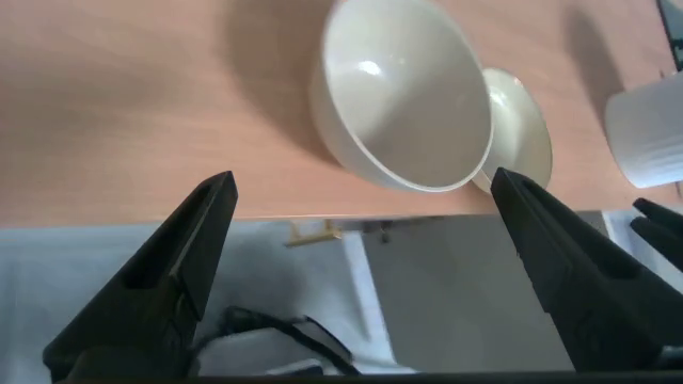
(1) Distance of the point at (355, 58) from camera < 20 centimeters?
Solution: no
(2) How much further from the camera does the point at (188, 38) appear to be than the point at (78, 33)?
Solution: 3.4 centimeters
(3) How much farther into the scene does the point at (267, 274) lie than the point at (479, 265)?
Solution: 29.5 centimeters
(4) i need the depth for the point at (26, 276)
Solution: 72.8 centimeters
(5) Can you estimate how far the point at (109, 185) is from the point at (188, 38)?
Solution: 11.2 centimeters
